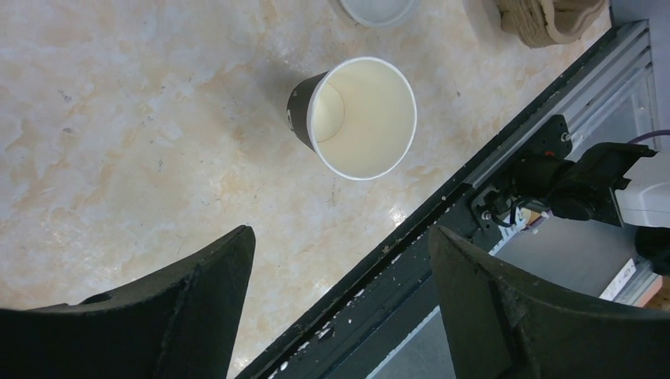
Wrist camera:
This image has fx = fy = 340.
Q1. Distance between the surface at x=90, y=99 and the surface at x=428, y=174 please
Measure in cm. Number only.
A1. 35.1

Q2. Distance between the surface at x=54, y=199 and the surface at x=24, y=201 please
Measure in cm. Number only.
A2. 1.9

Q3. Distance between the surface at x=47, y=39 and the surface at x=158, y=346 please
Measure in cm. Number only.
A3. 28.4

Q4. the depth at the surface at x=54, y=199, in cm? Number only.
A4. 27.2

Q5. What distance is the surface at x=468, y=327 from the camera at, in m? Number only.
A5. 0.102

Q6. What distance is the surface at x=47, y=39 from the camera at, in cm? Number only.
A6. 24.5

